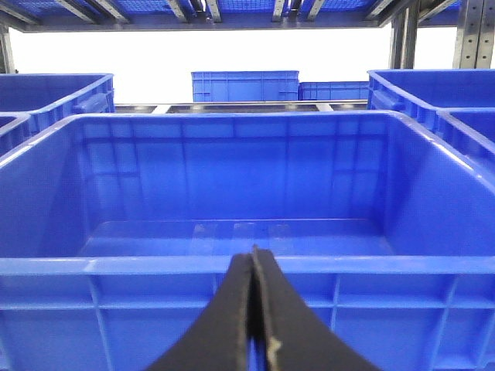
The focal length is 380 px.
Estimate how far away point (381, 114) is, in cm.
48.2
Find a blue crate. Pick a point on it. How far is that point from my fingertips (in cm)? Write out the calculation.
Where the fingertips would meet: at (252, 280), depth ~ 11.7 cm
Blue crate: at (233, 85), depth ~ 145.5 cm
Ahead = object depth - fingertip depth = 145.5 - 11.7 = 133.8 cm
Right of the fingertips ~ -6.7 cm
Down from the fingertips ~ -38.5 cm
Distance = sqrt(ahead**2 + right**2 + down**2) = sqrt(133.8**2 + (-6.7)**2 + (-38.5)**2) = 139.4 cm
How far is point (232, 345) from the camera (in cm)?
6.8
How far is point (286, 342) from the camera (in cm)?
6.9
